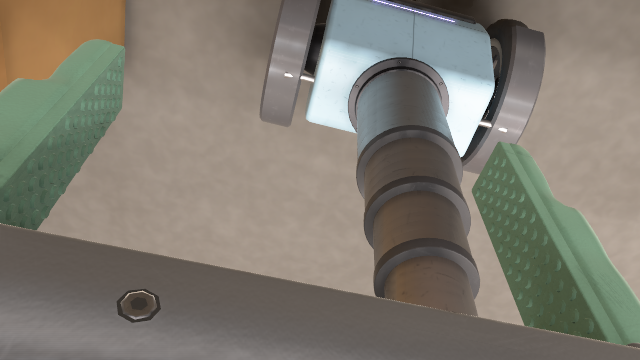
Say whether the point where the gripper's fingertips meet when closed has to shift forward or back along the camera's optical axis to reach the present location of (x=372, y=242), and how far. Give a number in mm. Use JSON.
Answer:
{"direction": "forward", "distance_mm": 552}

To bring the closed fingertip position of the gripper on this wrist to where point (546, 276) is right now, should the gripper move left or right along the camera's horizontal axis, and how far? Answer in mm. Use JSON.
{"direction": "right", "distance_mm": 54}

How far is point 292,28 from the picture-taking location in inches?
37.94

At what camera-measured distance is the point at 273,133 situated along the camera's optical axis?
1474 mm

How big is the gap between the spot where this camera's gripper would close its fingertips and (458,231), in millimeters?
489

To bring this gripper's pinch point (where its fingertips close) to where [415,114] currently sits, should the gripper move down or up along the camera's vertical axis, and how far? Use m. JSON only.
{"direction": "up", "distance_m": 0.085}

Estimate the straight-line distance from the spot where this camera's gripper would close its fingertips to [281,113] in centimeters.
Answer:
93.1

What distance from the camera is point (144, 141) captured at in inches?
59.67

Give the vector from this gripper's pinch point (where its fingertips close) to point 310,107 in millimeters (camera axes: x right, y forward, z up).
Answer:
(-17, 866, 129)

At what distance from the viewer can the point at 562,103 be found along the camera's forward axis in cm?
137.0

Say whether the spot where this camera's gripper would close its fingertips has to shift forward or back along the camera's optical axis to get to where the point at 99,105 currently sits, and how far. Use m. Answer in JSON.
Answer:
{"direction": "back", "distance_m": 0.027}

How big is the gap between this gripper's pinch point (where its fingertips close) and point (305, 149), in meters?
1.348

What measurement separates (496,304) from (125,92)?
1409 mm

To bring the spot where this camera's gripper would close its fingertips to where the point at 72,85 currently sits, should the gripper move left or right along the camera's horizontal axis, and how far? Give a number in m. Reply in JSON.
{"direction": "left", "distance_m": 0.054}

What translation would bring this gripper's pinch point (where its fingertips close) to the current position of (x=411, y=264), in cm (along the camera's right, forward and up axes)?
(10.3, 40.8, -11.0)

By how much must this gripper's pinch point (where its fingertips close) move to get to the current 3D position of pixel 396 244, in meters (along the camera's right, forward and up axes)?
(0.090, 0.432, -0.091)

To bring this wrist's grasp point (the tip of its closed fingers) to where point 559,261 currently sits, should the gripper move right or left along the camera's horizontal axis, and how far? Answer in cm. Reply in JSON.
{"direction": "right", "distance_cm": 5.5}

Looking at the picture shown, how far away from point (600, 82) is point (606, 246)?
0.583 meters

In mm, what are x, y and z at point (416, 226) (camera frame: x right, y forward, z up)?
(113, 592, -54)

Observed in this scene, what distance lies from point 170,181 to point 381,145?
1.004 m
